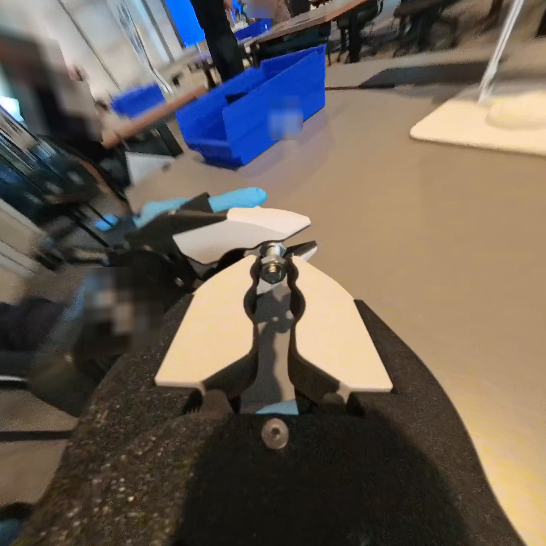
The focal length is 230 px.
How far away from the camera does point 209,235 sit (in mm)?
152

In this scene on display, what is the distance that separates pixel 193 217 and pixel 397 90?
553mm

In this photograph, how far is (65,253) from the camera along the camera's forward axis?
396 millimetres

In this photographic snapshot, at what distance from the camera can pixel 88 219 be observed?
2775 mm

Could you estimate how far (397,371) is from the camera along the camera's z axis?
0.068 metres

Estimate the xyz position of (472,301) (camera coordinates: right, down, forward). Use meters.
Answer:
(0.151, 0.021, 0.174)

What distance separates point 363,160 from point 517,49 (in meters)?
0.380

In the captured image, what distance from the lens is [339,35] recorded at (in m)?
4.575

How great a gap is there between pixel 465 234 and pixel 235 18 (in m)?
4.428

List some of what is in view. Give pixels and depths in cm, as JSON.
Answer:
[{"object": "nut", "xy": [273, 261], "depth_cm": 13.5}, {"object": "beige table", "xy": [413, 236], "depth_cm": 22.9}, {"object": "person", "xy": [221, 38], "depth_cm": 213.8}]

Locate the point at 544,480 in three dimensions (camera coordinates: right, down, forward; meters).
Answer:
(0.133, 0.102, 0.112)

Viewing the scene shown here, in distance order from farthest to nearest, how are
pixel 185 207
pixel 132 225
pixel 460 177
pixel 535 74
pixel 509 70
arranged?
1. pixel 132 225
2. pixel 509 70
3. pixel 535 74
4. pixel 460 177
5. pixel 185 207

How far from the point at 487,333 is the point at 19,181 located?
16.888 feet

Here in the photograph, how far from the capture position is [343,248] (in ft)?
0.818

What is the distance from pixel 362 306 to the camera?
9.2 cm

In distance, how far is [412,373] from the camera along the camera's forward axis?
6.8cm

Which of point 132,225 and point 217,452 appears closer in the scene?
point 217,452

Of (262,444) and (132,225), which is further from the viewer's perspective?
(132,225)
